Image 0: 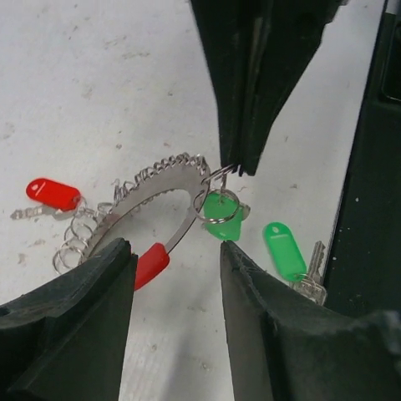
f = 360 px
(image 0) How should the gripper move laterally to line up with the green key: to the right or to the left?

right

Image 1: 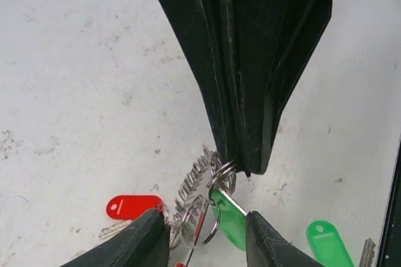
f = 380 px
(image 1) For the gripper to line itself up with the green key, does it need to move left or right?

right

